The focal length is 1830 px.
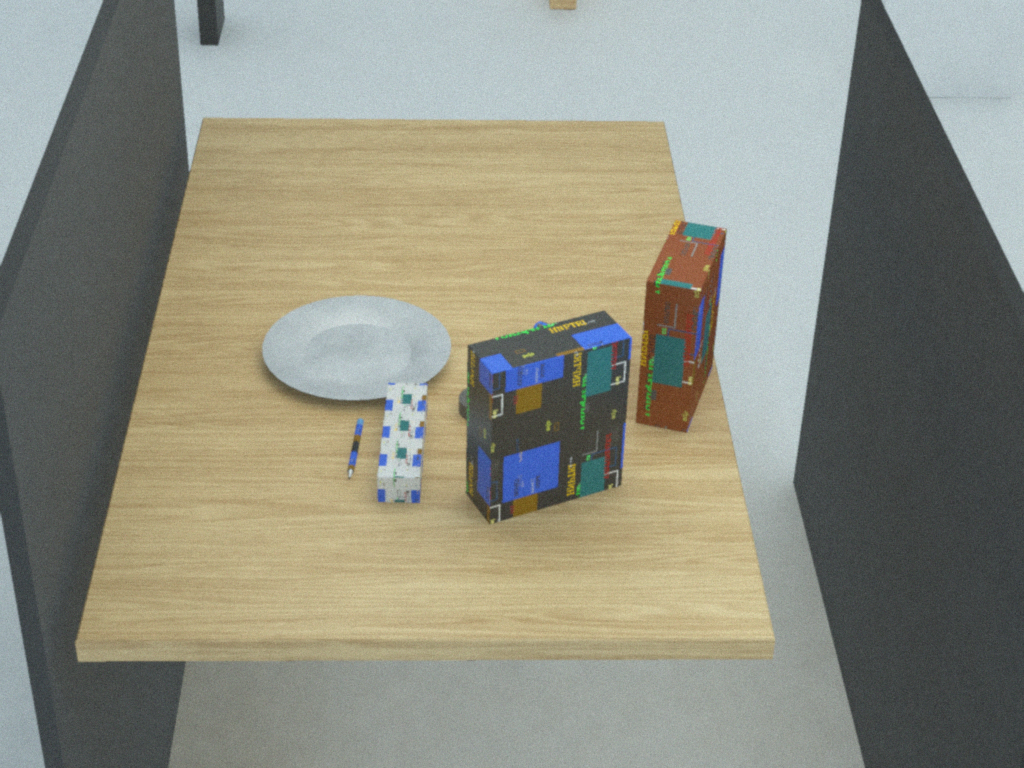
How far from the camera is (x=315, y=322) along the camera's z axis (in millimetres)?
2312

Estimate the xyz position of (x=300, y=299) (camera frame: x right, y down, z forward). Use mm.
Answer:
(-275, -110, 2373)

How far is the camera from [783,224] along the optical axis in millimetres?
4005

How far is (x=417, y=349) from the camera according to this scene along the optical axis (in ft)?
7.452

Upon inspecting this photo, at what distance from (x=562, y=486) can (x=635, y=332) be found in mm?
368

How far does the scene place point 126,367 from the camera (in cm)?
229.7

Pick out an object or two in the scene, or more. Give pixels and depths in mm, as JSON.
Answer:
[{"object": "plate", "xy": [355, 347], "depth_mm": 2277}]

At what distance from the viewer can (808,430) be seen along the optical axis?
3111 mm

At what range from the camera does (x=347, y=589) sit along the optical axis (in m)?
1.911

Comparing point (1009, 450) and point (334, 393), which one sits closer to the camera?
point (1009, 450)

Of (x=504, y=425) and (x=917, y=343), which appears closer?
(x=504, y=425)

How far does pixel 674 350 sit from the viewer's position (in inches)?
82.37

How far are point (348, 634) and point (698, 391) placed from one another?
56.4cm

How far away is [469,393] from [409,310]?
39.4cm

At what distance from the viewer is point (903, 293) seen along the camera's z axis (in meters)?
2.470

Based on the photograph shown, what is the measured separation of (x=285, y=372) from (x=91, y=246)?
286mm

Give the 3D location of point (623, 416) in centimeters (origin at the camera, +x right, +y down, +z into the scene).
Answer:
(12.3, 3.6, 200.8)

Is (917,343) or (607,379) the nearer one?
(607,379)
